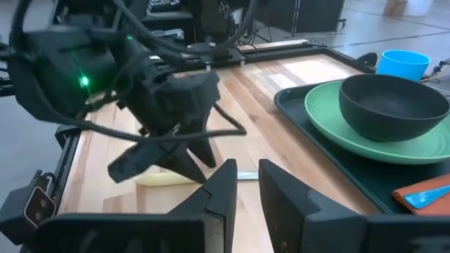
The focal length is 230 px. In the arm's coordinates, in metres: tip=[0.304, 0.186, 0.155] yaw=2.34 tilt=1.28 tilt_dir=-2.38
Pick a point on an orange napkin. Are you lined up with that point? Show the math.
Orange napkin: at (438, 208)
Where the gripper would land if lowered straight down: below the picture
Gap right in the picture ≈ 0.247 m
Gap up in the picture ≈ 0.082 m
Picture right, in the arm's axes = (cos(yaw), sin(yaw)) = (cos(2.34), sin(2.34)) = (-0.696, 0.718)
Picture up, in the arm's axes = (-sin(yaw), cos(yaw)) = (-0.718, -0.696)
Move = gap right · picture right + gap up · picture up = 0.247 · (-0.696, 0.718) + 0.082 · (-0.718, -0.696) = (-0.231, 0.120) m
Goal = tip + move = (0.304, 0.186) + (-0.231, 0.120) = (0.073, 0.306) m
Distance to move = √((-0.231)² + 0.120²) = 0.260 m
Lined up (within 0.02 m)? 0.260 ≥ 0.02, so no
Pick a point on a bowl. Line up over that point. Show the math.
Bowl: at (392, 108)
Where the gripper would land if lowered straight down: below the picture
Gap right in the picture ≈ 0.286 m
Gap up in the picture ≈ 0.264 m
Picture right, in the arm's axes = (cos(yaw), sin(yaw)) = (cos(2.34), sin(2.34)) = (-0.696, 0.718)
Picture up, in the arm's axes = (-sin(yaw), cos(yaw)) = (-0.718, -0.696)
Move = gap right · picture right + gap up · picture up = 0.286 · (-0.696, 0.718) + 0.264 · (-0.718, -0.696) = (-0.389, 0.022) m
Goal = tip + move = (0.304, 0.186) + (-0.389, 0.022) = (-0.085, 0.208) m
Distance to move = √((-0.389)² + 0.022²) = 0.390 m
Lined up before the move (within 0.02 m)? 0.390 ≥ 0.02, so no
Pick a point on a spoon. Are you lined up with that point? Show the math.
Spoon: at (420, 199)
Where the gripper would land if lowered straight down: below the picture
Gap right in the picture ≈ 0.235 m
Gap up in the picture ≈ 0.096 m
Picture right, in the arm's axes = (cos(yaw), sin(yaw)) = (cos(2.34), sin(2.34)) = (-0.696, 0.718)
Picture up, in the arm's axes = (-sin(yaw), cos(yaw)) = (-0.718, -0.696)
Move = gap right · picture right + gap up · picture up = 0.235 · (-0.696, 0.718) + 0.096 · (-0.718, -0.696) = (-0.232, 0.102) m
Goal = tip + move = (0.304, 0.186) + (-0.232, 0.102) = (0.072, 0.288) m
Distance to move = √((-0.232)² + 0.102²) = 0.253 m
Lined up (within 0.02 m)? 0.253 ≥ 0.02, so no
